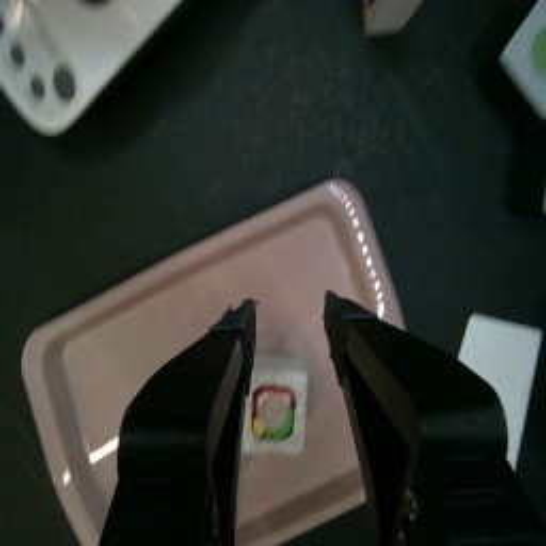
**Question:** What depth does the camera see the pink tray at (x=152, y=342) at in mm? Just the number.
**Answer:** 221

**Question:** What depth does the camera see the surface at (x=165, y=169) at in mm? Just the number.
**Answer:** 218

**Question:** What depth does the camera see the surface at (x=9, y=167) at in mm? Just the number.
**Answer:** 216

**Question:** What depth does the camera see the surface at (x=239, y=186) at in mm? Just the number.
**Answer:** 220

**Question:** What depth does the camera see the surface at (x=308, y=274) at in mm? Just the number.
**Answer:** 221

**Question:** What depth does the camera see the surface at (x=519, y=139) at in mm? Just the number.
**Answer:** 222

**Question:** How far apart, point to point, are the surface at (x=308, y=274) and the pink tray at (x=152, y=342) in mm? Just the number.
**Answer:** 108

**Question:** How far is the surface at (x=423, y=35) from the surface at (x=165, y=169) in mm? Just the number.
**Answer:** 181

